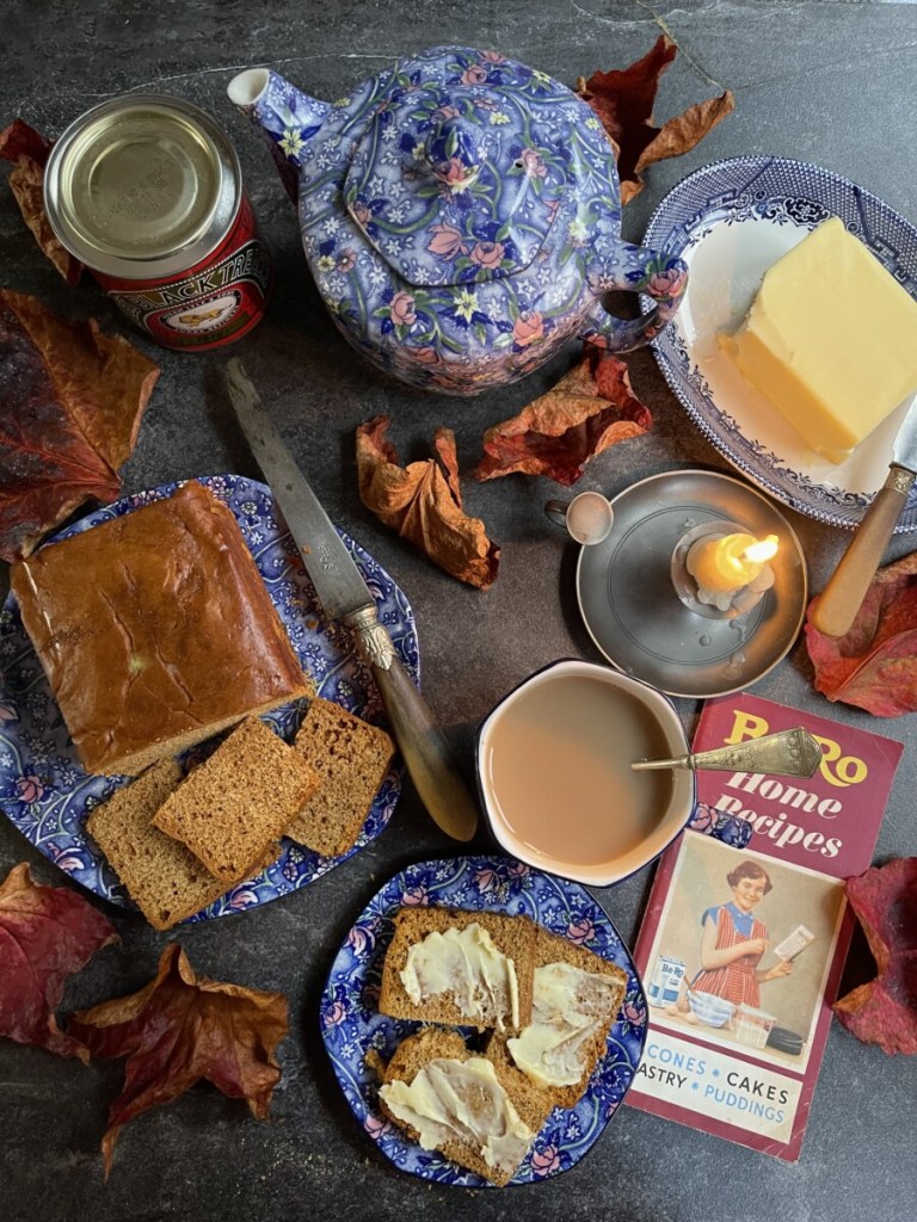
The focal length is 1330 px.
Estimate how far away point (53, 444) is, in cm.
59.6
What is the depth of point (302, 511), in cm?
59.2
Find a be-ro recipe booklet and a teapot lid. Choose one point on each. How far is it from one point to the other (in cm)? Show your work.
Be-ro recipe booklet: pixel (758, 931), depth ≈ 63.0 cm
Teapot lid: pixel (466, 165), depth ≈ 48.1 cm
Gap across the image ≈ 34.2 cm
Depth gap = 63.0 − 48.1 = 14.9 cm
Total distance = √(gap across the image² + depth gap²) = √(34.2² + 14.9²) = 37.3 cm
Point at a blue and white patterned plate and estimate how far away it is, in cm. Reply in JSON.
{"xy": [387, 1032], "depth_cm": 59.9}
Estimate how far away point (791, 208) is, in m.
0.63
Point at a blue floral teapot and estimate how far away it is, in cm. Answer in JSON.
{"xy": [460, 215], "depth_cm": 49.8}
